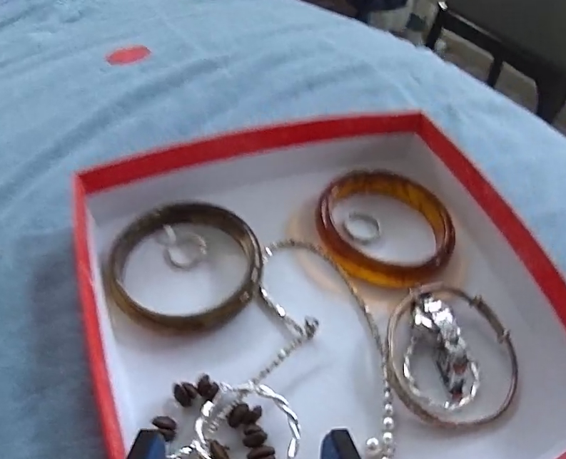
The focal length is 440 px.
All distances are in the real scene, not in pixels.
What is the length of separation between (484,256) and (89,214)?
211 millimetres

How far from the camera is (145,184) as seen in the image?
0.727 feet

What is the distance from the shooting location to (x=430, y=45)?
1066 mm

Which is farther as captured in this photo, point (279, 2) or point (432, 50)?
point (432, 50)

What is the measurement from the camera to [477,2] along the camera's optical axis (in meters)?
0.877

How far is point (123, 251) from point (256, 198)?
0.255 feet

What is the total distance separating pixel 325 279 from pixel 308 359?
45mm

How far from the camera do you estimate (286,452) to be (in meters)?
0.152

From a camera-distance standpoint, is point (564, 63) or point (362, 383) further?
point (564, 63)

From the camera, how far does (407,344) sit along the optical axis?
0.623 feet

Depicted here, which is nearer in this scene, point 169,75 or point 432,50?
point 169,75

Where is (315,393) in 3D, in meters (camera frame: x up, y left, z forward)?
(-0.067, -0.014, 0.171)

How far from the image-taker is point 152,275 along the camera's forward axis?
207 millimetres

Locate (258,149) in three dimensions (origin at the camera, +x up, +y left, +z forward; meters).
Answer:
(0.044, 0.013, 0.238)

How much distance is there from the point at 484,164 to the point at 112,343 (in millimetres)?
259

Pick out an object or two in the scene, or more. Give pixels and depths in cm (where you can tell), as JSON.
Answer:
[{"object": "dark bangle", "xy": [183, 267]}, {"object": "red-rimmed white box", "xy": [89, 302], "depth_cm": 15.5}, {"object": "watch", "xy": [450, 354], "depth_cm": 18.2}, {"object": "amber bangle", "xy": [385, 229]}, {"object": "brown bead bracelet", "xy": [190, 398]}, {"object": "twisted silver bracelet", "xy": [248, 433]}]

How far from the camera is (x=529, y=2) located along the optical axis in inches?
29.90

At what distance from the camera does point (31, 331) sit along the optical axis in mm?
172
